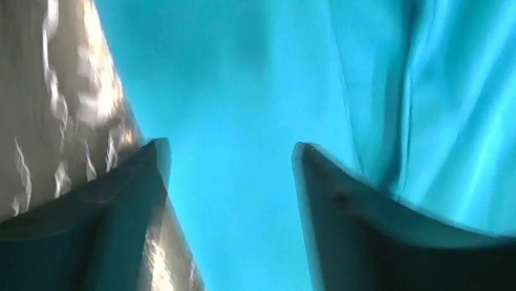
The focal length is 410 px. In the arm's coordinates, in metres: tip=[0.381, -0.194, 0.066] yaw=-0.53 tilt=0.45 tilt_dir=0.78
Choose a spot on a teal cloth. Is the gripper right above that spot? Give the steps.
Teal cloth: pixel (362, 0)
Spot straight below the gripper: (221, 105)
Offset right in the image ≈ 0.058 m
Offset up in the image ≈ 0.047 m
Image right, in the arm's axes = (cos(yaw), sin(yaw)) = (cos(-0.53), sin(-0.53)) = (0.863, -0.506)
Image up, in the arm's axes = (-sin(yaw), cos(yaw)) = (0.506, 0.863)
Move = offset right × image right + offset up × image up = 0.058 × (0.863, -0.506) + 0.047 × (0.506, 0.863) = (0.074, 0.011) m
Goal = tip + move = (0.381, -0.194) + (0.074, 0.011) = (0.455, -0.183) m
Distance to move = √(0.074² + 0.011²) = 0.075 m
Lined up (within 0.02 m)? 0.075 ≥ 0.02, so no
